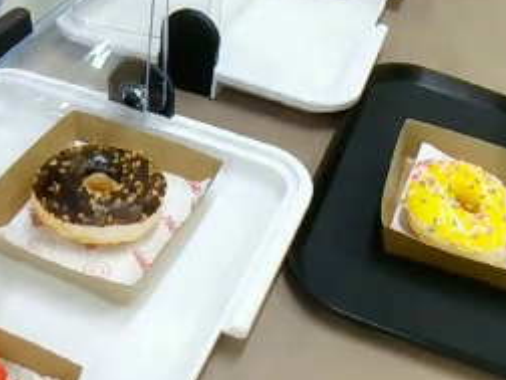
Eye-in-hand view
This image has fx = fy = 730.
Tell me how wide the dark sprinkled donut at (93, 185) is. Just about 9.2cm.
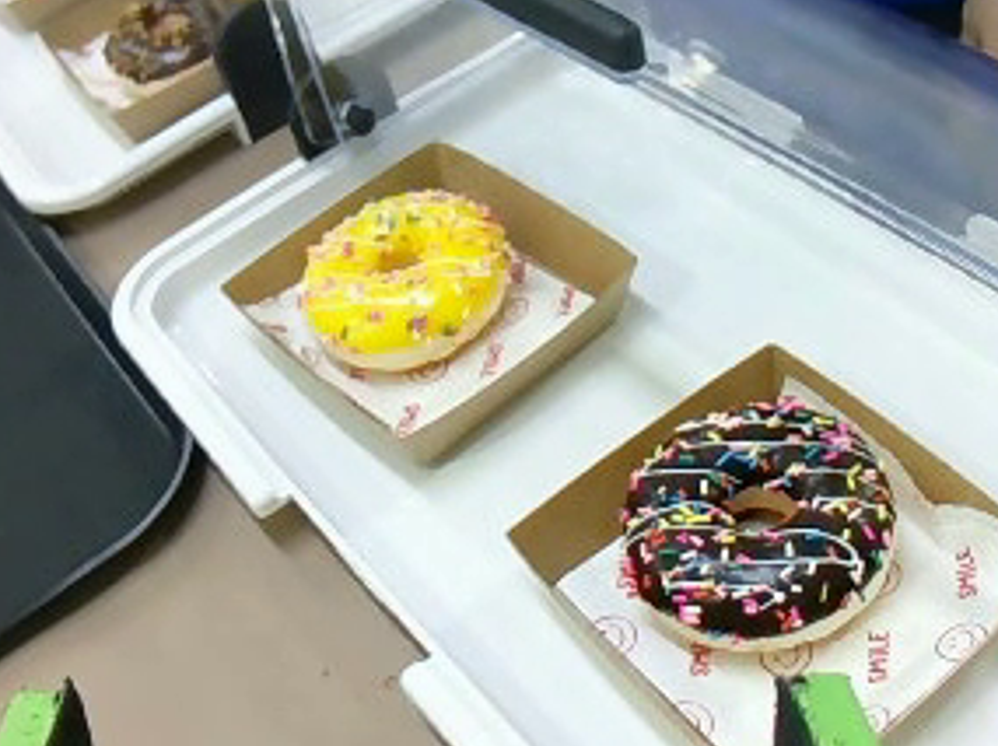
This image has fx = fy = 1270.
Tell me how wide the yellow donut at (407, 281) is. Just about 9.0cm.
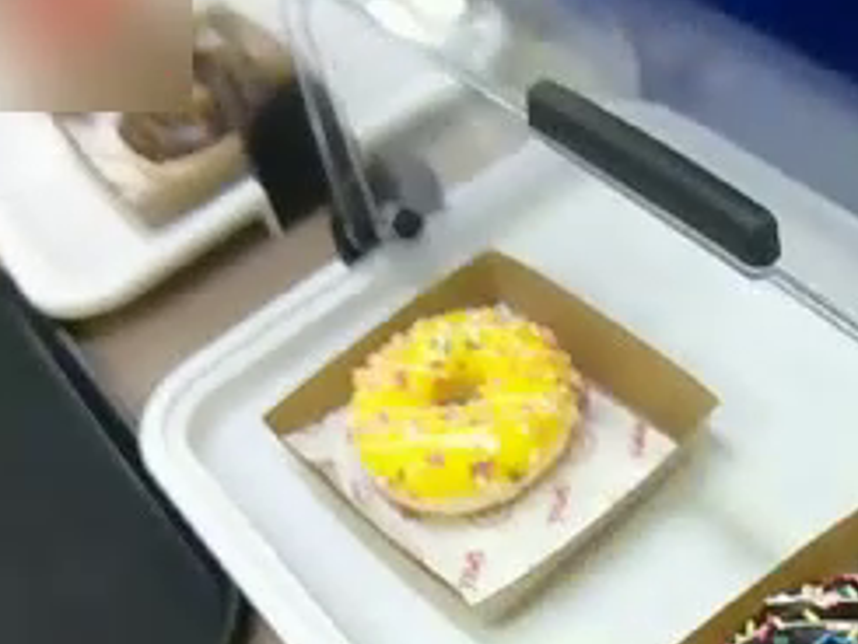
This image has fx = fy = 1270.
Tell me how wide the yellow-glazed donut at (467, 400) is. Just about 9.1cm.
